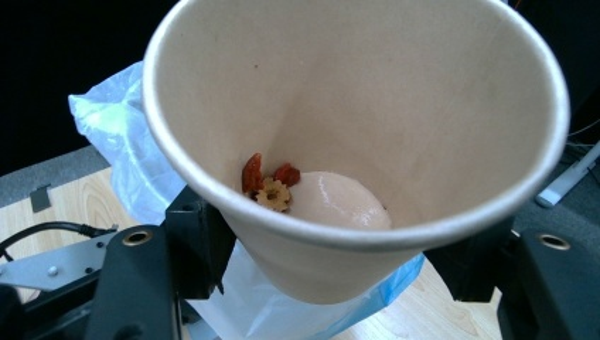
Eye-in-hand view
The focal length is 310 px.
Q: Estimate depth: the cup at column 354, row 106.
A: 11.2cm.
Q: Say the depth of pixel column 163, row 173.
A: 15.8cm.
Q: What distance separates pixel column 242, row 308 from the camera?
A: 16.8cm.
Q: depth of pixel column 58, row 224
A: 24.5cm.
